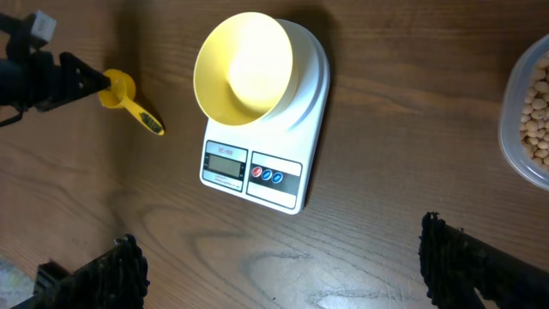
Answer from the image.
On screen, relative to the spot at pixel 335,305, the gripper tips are higher.
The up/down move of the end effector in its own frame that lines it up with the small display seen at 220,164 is 94 millimetres down.
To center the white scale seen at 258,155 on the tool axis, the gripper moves 18 millimetres left and 72 millimetres down.
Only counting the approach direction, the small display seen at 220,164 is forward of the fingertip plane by 254 millimetres.
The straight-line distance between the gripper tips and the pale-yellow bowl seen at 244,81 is 265 millimetres.
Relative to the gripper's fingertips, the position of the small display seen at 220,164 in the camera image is higher.
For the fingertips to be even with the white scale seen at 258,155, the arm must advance 234 millimetres.
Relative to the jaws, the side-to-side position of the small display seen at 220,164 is 70 millimetres left.
